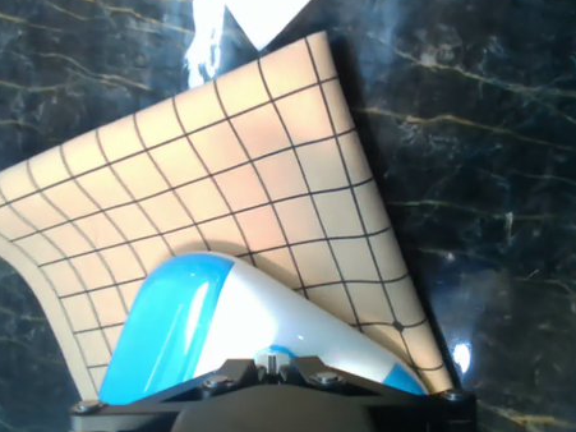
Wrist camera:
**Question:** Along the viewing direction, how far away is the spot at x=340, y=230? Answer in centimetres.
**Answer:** 26.9

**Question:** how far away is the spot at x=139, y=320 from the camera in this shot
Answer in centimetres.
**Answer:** 30.2

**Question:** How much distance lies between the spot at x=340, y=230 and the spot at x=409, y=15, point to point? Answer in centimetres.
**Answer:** 9.9

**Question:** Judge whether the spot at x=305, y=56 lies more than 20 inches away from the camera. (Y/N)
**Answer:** N.

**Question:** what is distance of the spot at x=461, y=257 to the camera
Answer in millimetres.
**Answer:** 265

